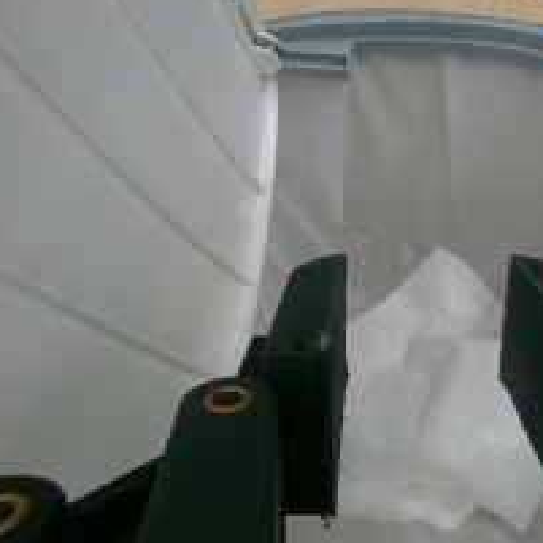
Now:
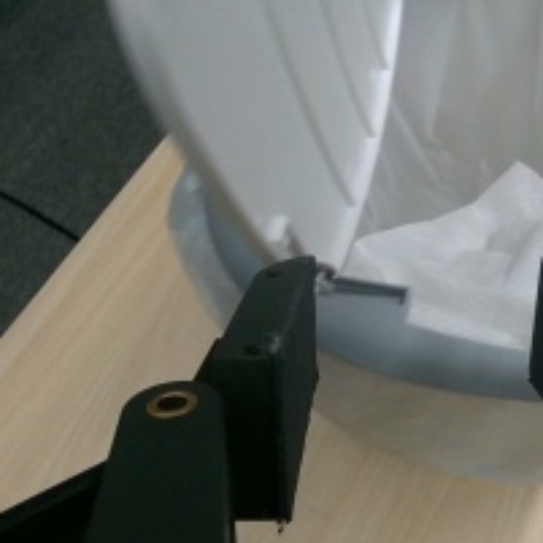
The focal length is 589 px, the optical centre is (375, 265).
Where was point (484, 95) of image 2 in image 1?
[394, 180]
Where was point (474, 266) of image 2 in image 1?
[386, 400]
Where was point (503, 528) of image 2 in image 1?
out of view
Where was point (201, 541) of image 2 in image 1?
on the gripper
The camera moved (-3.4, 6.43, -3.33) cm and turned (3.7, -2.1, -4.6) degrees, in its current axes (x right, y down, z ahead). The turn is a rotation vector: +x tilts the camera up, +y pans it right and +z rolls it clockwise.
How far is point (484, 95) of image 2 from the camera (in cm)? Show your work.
Match in image 1: (394, 180)
Lens distortion: small
Corrected for the turn = (394, 180) rotated by (-3.7, 2.1, 4.6) degrees = (421, 221)
Parallax in y = 221 − 95 = 126 px
Pixels from centre = 221 − 265 = -44 px
Depth = (focal length × move down − pixels from centre × move ahead) ÷ parallax = (589 × 6.43 − (-44) × (-3.33)) ÷ 126 = (3787.27 − 146.52) ÷ 126 = 3640.75 ÷ 126 = 28.9 cm
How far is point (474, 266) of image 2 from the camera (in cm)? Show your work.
Match in image 1: (386, 400)
Lens distortion: small
Corrected for the turn = (386, 400) rotated by (-3.7, 2.1, 4.6) degrees = (395, 442)
Parallax in y = 442 − 266 = 176 px
Pixels from centre = 442 − 265 = 177 px
Depth = (focal length × move down − pixels from centre × move ahead) ÷ parallax = (589 × 6.43 − 177 × (-3.33)) ÷ 176 = (3787.27 − (-589.41)) ÷ 176 = 4376.68 ÷ 176 = 24.9 cm
